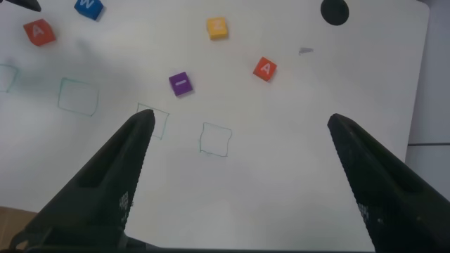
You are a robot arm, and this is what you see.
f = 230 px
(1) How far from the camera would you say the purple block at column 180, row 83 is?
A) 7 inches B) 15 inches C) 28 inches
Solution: B
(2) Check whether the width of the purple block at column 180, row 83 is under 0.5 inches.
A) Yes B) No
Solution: B
